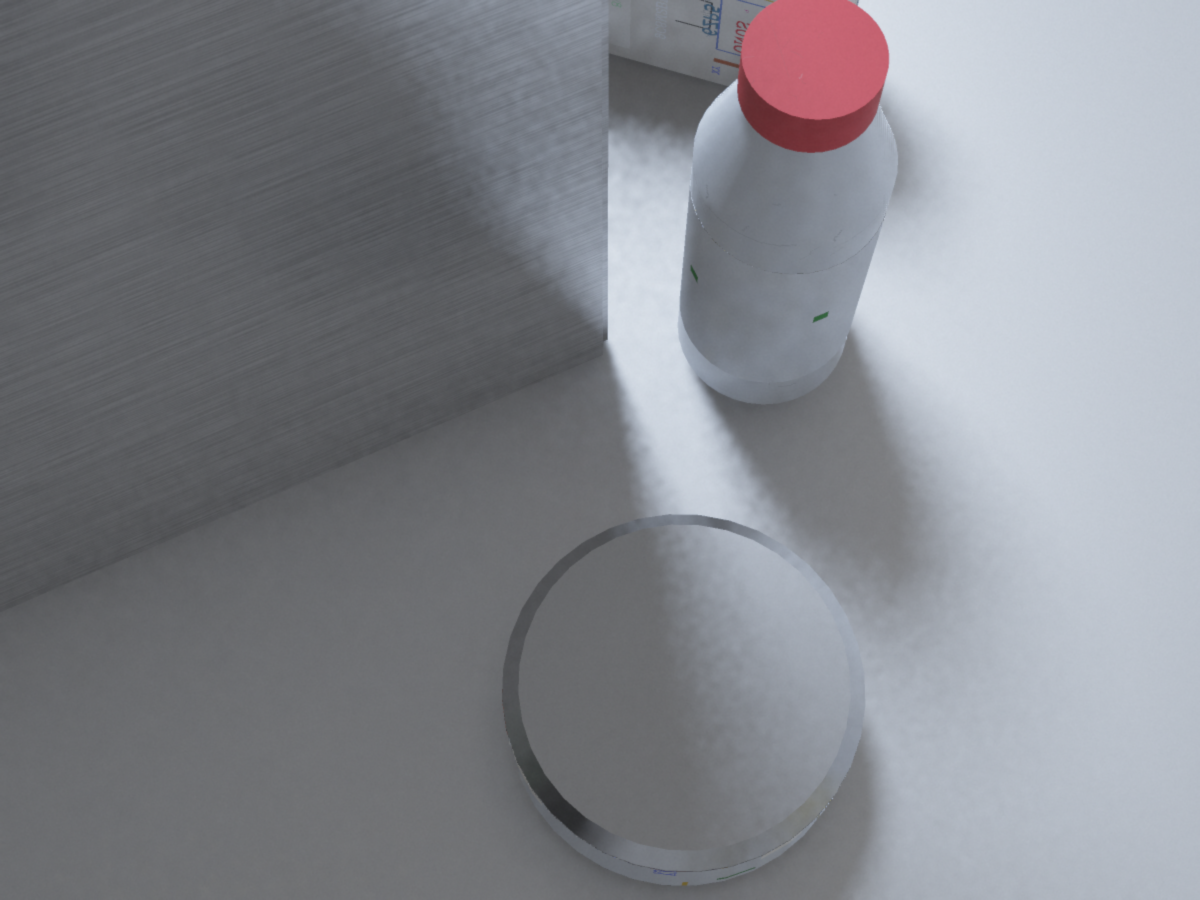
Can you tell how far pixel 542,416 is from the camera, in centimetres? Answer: 46.6 centimetres
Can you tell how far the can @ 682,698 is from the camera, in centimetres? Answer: 40.4 centimetres
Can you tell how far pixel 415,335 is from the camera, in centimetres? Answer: 41.2 centimetres
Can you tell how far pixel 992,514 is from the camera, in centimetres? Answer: 45.6 centimetres
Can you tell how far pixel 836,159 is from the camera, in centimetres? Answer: 36.6 centimetres
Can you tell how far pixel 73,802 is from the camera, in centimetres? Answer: 43.0 centimetres
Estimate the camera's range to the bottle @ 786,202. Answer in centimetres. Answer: 37.4 centimetres
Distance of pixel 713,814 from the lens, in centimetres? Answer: 39.4 centimetres
